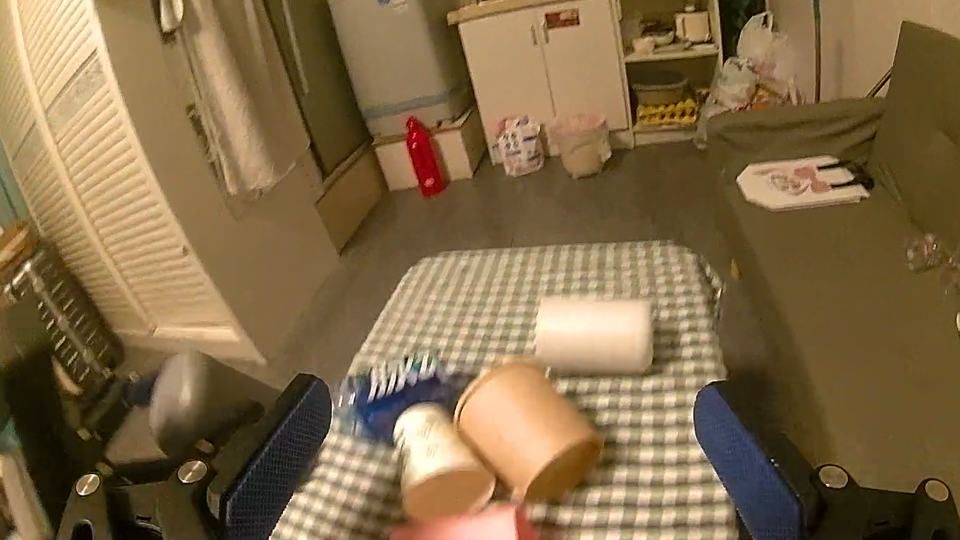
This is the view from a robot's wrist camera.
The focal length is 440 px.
Query: Please tell me the depth of the white roll at column 579, row 335 as seen from the camera. Use centimeters. Round it.
Result: 37 centimetres
Query: need width of the white roll at column 579, row 335
Use centimeters. Round it.
Result: 7 centimetres
Query: Along its longest axis, how long is the white roll at column 579, row 335, in centimeters? Round it.
Result: 10 centimetres
Query: Estimate the real-world distance between the white roll at column 579, row 335 and the brown paper cup at column 512, row 415. Use centimeters. Round it.
Result: 11 centimetres
